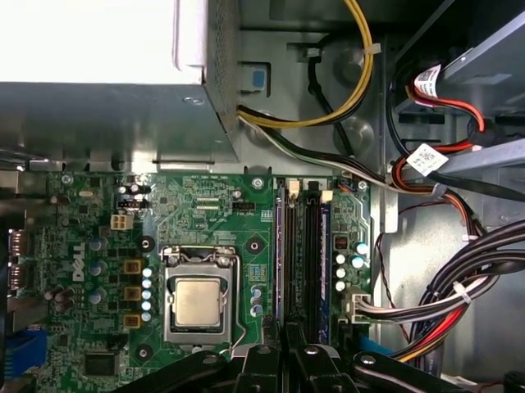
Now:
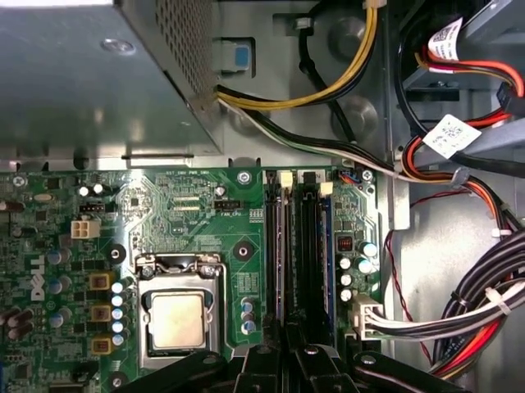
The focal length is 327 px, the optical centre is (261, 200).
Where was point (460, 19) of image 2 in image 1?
[439, 65]
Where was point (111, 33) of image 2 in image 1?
[192, 96]
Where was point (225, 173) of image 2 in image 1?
[242, 178]
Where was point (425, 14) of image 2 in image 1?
[412, 57]
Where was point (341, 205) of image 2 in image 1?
[339, 209]
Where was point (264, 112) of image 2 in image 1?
[277, 129]
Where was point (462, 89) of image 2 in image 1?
[446, 114]
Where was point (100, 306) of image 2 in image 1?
[132, 287]
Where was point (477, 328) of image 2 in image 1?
[446, 313]
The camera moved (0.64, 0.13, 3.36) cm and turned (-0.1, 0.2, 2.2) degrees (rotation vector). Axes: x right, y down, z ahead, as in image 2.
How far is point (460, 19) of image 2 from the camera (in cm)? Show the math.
Match in image 1: (439, 65)
Lens distortion: small
With the camera's turn undone = (439, 65) rotated by (0.1, -0.2, -2.2) degrees = (432, 58)
Shift in y = 58 - 19 = 39 px
Pixels from centre = 58 - 200 = -142 px
Depth = (focal length × move down - pixels from centre × move ahead) / shift = (327 × 0.13 - (-142) × 3.36) / 39 = (42.51 - (-477.12)) / 39 = 519.63 / 39 = 13.3 cm
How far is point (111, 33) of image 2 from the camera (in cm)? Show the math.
Match in image 1: (192, 96)
Lens distortion: small
With the camera's turn undone = (192, 96) rotated by (0.1, -0.2, -2.2) degrees = (187, 98)
Shift in x = 187 - 111 = 76 px
Pixels from centre = 187 - 261 = -74 px
Depth = (focal length × move right - pixels from centre × move ahead) / shift = (327 × 0.64 - (-74) × 3.36) / 76 = (209.28 - (-248.64)) / 76 = 457.92 / 76 = 6.0 cm
